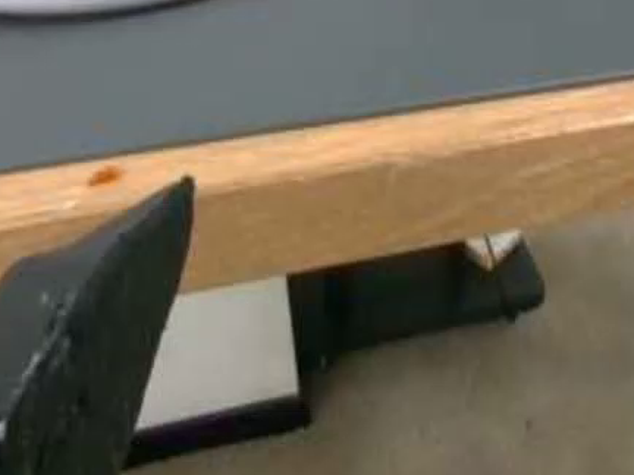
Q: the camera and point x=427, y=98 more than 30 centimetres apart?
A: no
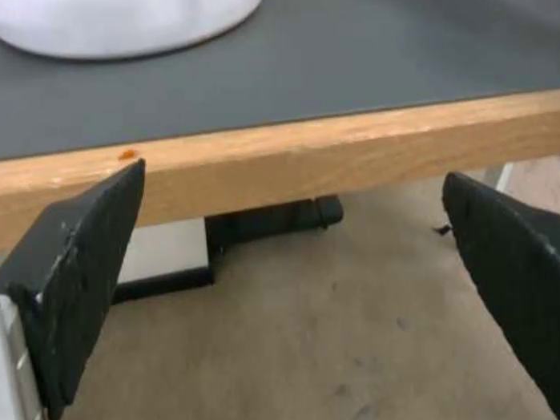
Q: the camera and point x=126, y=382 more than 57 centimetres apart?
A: yes
